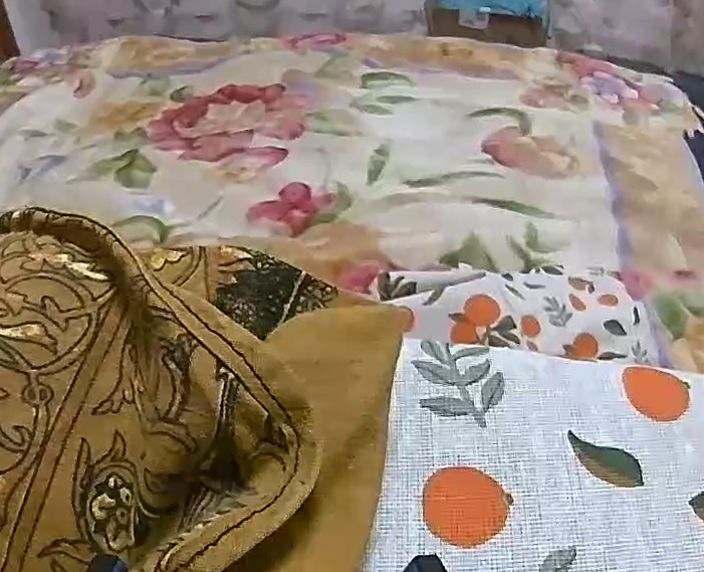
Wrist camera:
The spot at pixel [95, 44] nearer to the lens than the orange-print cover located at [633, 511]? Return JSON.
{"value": false}
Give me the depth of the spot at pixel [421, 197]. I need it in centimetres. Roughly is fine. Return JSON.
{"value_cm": 73}
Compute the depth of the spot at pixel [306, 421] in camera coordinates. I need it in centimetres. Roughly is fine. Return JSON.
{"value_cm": 12}
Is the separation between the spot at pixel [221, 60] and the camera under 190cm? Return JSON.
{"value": true}
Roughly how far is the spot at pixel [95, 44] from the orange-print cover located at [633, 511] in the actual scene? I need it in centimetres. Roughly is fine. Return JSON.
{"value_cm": 137}
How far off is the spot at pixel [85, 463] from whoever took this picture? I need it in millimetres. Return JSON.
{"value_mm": 119}
